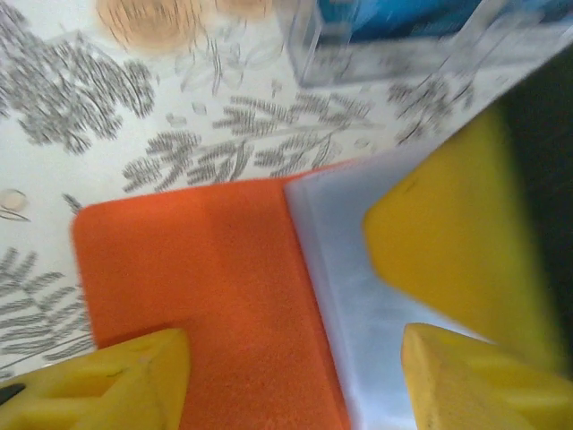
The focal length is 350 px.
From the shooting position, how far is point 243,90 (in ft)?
0.477

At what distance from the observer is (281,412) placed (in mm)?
121

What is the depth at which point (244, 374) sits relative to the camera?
12.0 centimetres

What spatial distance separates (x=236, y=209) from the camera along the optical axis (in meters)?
0.132

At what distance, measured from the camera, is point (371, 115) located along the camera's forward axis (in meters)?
0.159

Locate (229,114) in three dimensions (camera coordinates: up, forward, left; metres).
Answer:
(0.041, 0.142, 0.024)

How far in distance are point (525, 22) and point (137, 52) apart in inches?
7.90

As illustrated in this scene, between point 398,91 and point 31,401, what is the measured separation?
17.0 centimetres

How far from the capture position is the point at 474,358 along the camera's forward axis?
2.80 inches

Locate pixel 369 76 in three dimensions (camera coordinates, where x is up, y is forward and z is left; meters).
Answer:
(0.065, 0.163, -0.037)

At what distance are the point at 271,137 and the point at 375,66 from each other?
2.55 inches

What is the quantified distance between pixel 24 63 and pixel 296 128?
10.4cm

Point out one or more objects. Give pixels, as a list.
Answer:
- clear rack (394,46)

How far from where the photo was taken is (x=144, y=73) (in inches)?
5.37

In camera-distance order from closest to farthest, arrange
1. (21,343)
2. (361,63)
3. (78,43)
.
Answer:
(21,343) < (78,43) < (361,63)

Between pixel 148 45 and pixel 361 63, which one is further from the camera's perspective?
pixel 361 63

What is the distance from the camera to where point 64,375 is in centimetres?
6.8

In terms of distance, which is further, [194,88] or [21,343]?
[194,88]
